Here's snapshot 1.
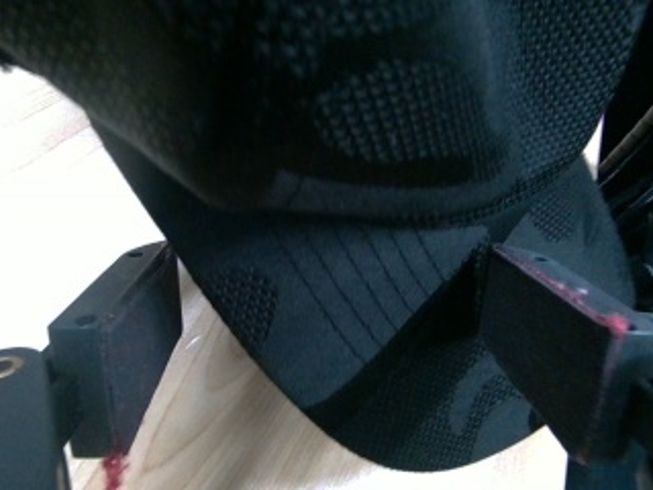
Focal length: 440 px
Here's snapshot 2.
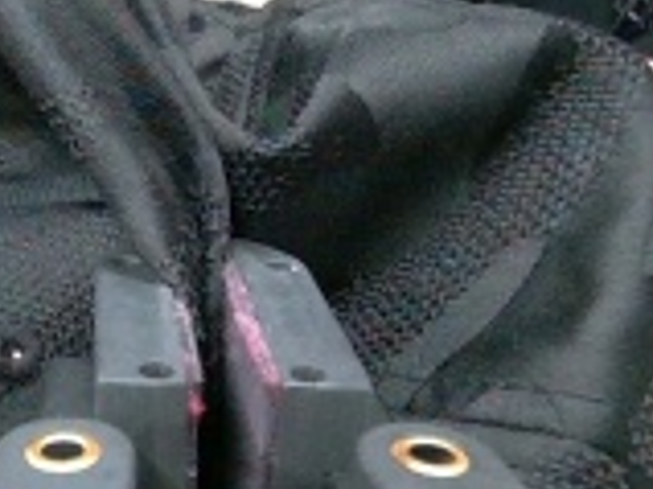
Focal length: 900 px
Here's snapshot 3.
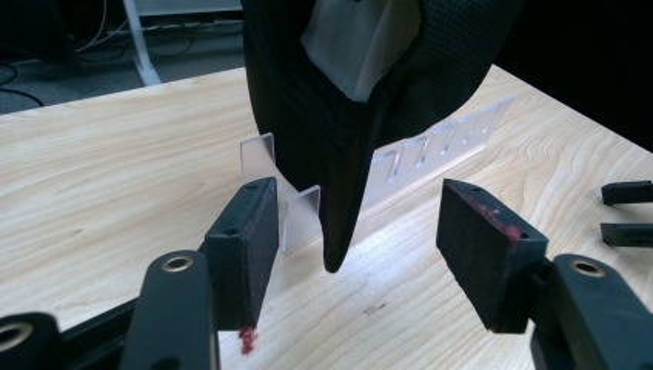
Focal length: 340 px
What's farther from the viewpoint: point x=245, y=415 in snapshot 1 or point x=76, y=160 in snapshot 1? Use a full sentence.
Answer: When point x=245, y=415 in snapshot 1 and point x=76, y=160 in snapshot 1 are compared by camera distance, the farther is point x=76, y=160 in snapshot 1.
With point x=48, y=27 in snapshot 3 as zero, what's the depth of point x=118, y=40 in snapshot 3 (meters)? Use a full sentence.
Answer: The camera's distance to point x=118, y=40 in snapshot 3 is greater than its distance to point x=48, y=27 in snapshot 3 by 0.536 m.
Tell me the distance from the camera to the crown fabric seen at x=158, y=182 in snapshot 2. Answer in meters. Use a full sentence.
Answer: The crown fabric seen at x=158, y=182 in snapshot 2 appears at a camera distance of 0.098 m.
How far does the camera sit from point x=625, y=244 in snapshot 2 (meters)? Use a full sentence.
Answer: Looking through the camera, point x=625, y=244 in snapshot 2 is about 0.107 m away.
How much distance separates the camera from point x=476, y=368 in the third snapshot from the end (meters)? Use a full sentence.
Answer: Judging by eye, point x=476, y=368 in the third snapshot from the end is 0.123 m from the camera.
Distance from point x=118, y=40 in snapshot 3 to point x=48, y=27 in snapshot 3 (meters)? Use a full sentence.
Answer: The vector from point x=48, y=27 in snapshot 3 to point x=118, y=40 in snapshot 3 has a length of 0.576 m.
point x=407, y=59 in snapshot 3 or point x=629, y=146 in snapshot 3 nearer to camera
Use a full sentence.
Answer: Looking at point x=407, y=59 in snapshot 3 and point x=629, y=146 in snapshot 3, the camera sits closer to point x=407, y=59 in snapshot 3.
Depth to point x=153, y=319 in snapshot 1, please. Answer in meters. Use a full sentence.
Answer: Along the camera's viewing axis, point x=153, y=319 in snapshot 1 is 0.080 m out.
